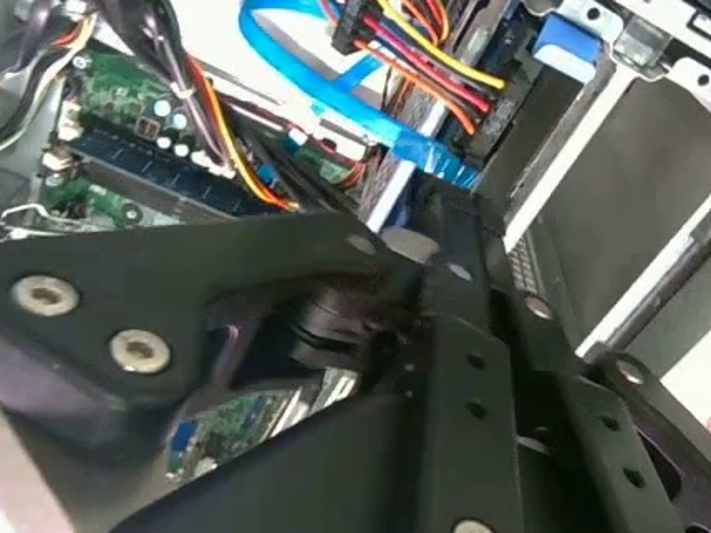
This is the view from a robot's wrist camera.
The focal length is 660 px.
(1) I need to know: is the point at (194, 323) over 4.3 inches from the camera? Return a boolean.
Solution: False
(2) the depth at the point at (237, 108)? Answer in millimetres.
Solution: From where the picture was taken, the point at (237, 108) is about 298 millimetres away.
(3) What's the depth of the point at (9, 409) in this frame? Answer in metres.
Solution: Seen from the camera, the point at (9, 409) lies at a depth of 0.069 metres.
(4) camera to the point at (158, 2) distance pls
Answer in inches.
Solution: The point at (158, 2) is at a depth of 10.2 inches.
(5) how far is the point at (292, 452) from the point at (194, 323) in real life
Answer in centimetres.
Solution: The distance from the point at (194, 323) to the point at (292, 452) is 1.9 centimetres.
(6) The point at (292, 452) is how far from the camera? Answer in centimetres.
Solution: Relative to the camera, the point at (292, 452) sits at a depth of 7.2 centimetres.
